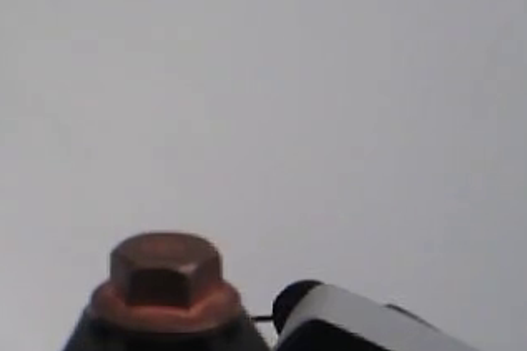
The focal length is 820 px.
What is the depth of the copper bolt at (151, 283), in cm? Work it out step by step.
Physical span ≈ 1.6 cm
Endpoints: (105, 283), (226, 283)
Span in pixels = 226 - 105 = 121 px
Depth = focal length * physical span / span in pixels = 820 * 1.6 / 121 = 10.8 cm
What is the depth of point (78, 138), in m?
0.756
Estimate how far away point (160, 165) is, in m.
0.738
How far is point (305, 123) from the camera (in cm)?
71.5
